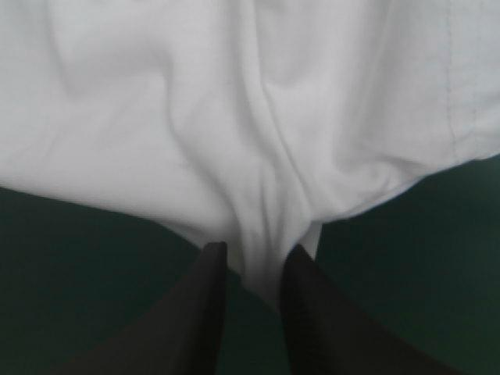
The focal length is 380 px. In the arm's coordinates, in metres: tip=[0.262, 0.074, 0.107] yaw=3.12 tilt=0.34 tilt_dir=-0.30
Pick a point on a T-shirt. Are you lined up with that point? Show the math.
T-shirt: pixel (257, 195)
Spot straight below the gripper: (254, 269)
Gap right in the picture ≈ -0.001 m
Gap up in the picture ≈ 0.023 m
Picture right, in the arm's axes = (cos(yaw), sin(yaw)) = (cos(3.12), sin(3.12)) = (-1.000, 0.022)
Picture up, in the arm's axes = (-sin(yaw), cos(yaw)) = (-0.022, -1.000)
Move = gap right × picture right + gap up × picture up = -0.001 × (-1.000, 0.022) + 0.023 × (-0.022, -1.000) = (0.000, -0.023) m
New position = tip + move = (0.262, 0.074) + (0.000, -0.023) = (0.262, 0.051) m
Length of the move = √(0.000² + (-0.023)²) = 0.023 m
Lined up (within 0.02 m)? 0.023 ≥ 0.02, so no
